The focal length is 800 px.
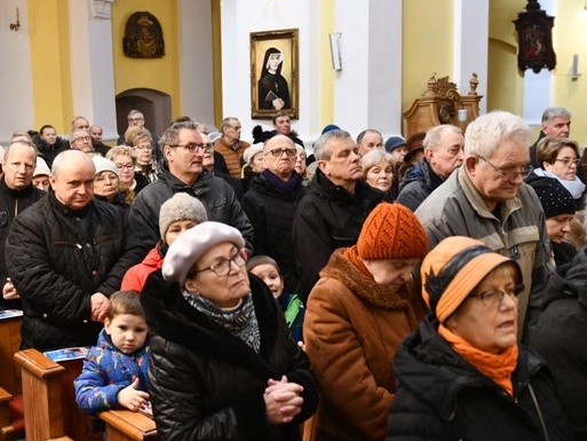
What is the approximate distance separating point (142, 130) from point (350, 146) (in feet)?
11.4

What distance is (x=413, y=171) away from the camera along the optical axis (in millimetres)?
4814

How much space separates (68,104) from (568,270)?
42.9ft

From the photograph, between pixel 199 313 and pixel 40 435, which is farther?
pixel 40 435

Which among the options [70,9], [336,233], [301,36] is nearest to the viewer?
[336,233]

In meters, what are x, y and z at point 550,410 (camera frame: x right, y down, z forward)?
(0.65, 0.48, 2.03)

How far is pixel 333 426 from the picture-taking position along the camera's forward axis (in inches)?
107

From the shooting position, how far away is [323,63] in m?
10.8

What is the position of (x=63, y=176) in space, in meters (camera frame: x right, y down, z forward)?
(-1.15, -0.22, 3.99)

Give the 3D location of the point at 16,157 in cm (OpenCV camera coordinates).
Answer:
(-163, -37, 470)

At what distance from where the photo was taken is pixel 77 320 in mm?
3936

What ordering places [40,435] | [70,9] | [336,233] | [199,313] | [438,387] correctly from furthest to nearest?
[70,9] → [336,233] → [40,435] → [199,313] → [438,387]

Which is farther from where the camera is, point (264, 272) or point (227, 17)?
point (227, 17)

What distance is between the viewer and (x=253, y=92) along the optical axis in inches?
444

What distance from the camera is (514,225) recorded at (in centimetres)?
310

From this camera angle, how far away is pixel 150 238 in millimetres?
4418

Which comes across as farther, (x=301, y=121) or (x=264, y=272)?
(x=301, y=121)

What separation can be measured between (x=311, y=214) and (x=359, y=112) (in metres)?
6.42

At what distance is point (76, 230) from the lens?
403cm

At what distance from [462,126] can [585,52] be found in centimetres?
584

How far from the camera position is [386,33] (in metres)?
10.3

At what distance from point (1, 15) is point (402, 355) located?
44.5 feet

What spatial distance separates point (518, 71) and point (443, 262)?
15.1 m
